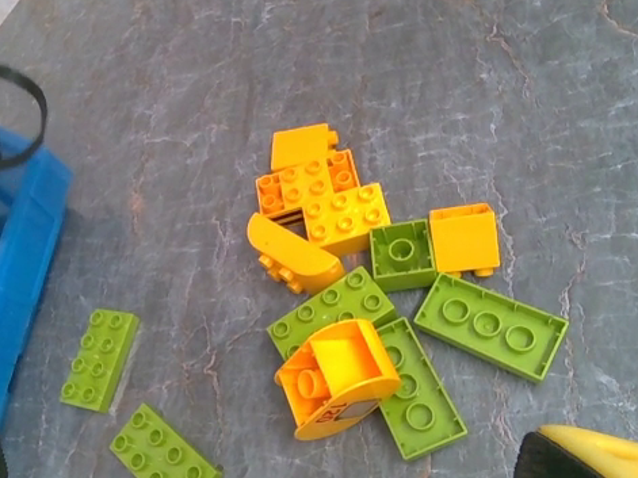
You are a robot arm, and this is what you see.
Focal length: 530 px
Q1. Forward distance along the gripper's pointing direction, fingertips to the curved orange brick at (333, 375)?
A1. about 12.0cm

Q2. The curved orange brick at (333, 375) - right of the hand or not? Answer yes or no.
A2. yes

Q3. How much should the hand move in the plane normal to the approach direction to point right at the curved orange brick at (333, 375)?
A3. 3.3cm right; 8.0cm down

